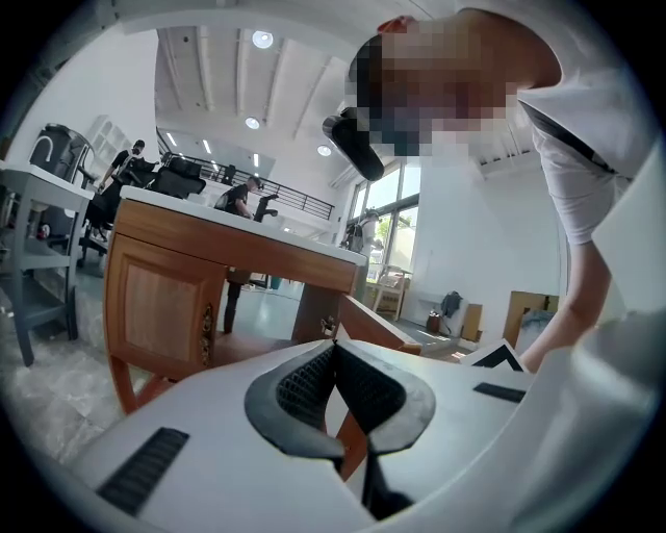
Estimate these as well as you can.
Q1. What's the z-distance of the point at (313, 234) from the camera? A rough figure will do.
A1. I'd estimate 782 cm.

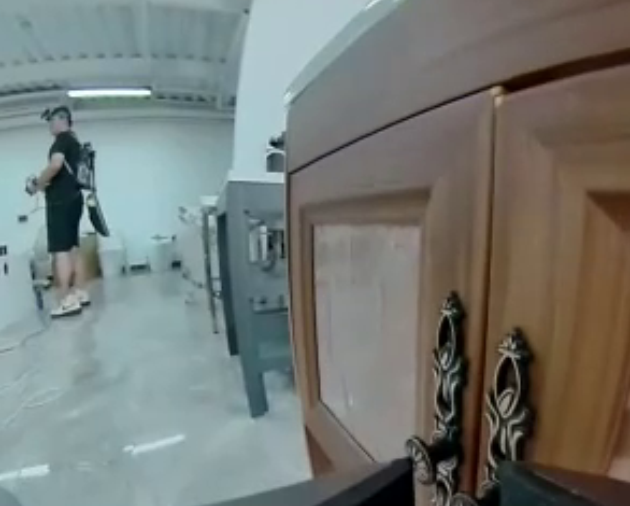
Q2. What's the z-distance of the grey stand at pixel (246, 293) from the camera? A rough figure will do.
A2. I'd estimate 113 cm.

